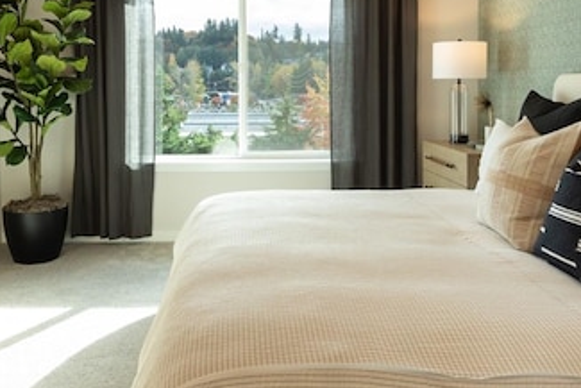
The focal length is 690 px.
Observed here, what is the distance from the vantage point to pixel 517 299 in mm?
1681

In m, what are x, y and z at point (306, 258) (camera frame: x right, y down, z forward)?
(0.04, 0.18, 2.02)

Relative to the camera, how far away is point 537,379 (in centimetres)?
130

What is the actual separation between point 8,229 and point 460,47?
3.27 m

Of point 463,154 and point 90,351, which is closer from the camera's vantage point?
point 90,351

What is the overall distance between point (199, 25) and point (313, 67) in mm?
966

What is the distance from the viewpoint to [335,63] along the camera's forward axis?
5.28 metres

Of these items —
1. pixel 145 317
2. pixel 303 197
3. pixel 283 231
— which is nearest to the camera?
pixel 283 231

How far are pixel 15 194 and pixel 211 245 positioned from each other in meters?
3.67

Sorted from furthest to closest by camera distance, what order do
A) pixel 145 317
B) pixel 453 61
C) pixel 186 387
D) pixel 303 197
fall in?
pixel 453 61
pixel 145 317
pixel 303 197
pixel 186 387

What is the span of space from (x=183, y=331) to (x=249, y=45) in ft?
14.0

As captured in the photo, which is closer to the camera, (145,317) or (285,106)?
(145,317)

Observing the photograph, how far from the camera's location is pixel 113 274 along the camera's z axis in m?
4.47

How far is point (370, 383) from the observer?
1.27 meters

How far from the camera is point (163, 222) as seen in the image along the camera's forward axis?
5.43 m

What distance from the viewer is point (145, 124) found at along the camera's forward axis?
519 cm

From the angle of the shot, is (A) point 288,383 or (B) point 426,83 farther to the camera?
(B) point 426,83

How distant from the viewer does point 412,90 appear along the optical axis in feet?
17.3

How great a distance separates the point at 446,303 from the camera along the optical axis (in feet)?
5.35

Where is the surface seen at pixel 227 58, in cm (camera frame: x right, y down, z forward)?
(-50, -109, 549)

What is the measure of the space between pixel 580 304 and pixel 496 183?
828 mm

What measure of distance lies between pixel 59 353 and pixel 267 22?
3.26m

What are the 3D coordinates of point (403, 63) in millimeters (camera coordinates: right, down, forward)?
(839, -983, 5260)
